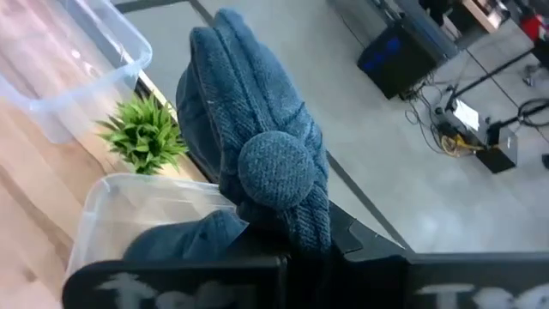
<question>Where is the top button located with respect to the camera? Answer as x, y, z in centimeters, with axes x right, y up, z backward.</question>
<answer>(0.1, -0.2, -7.1)</answer>
